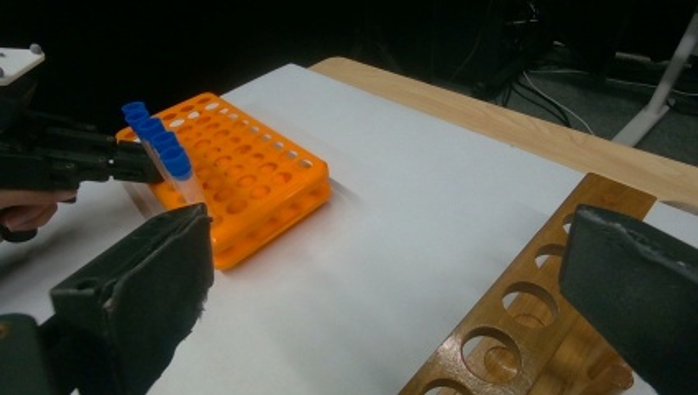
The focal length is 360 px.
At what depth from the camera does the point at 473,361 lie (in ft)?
0.69

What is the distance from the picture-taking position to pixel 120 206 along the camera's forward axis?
0.38m

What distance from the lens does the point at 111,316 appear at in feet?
0.18

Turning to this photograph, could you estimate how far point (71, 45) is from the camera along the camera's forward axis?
765 millimetres

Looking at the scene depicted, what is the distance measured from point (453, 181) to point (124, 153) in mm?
294

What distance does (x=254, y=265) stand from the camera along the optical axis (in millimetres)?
301

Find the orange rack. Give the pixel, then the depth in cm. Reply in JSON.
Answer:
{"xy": [254, 173], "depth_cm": 31.5}

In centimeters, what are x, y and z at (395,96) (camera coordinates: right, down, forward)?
(7.0, -14.7, 52.2)

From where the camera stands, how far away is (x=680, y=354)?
0.06m

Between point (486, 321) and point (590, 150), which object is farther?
point (590, 150)

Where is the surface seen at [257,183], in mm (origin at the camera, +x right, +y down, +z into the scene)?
(-77, -12, 305)

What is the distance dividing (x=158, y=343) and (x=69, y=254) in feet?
1.16

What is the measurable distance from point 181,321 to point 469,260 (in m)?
0.24

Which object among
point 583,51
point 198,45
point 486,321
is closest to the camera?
point 486,321

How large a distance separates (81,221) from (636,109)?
187.9 cm

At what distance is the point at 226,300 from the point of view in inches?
10.99

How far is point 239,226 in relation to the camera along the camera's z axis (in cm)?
27.1

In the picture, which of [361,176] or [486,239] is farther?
[361,176]
